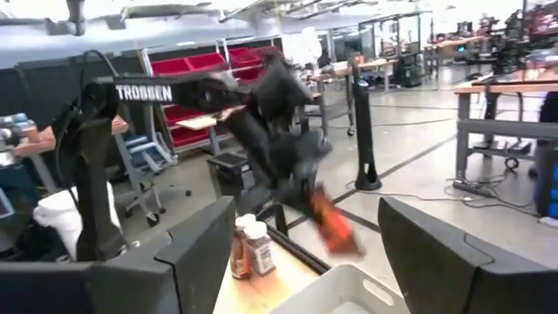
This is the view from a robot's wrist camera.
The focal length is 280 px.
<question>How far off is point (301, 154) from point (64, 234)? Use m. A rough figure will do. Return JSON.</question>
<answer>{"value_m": 2.3}</answer>
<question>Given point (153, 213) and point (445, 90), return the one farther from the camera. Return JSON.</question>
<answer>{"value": "point (445, 90)"}</answer>
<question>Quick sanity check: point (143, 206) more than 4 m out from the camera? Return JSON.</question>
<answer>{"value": false}</answer>
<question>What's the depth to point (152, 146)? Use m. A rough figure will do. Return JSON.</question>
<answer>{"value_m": 2.8}</answer>
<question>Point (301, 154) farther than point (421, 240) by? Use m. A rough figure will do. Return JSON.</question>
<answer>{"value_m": 0.3}</answer>
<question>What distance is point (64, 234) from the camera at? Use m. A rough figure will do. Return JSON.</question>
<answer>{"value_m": 1.9}</answer>
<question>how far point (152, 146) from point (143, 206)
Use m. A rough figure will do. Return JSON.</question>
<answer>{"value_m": 0.6}</answer>
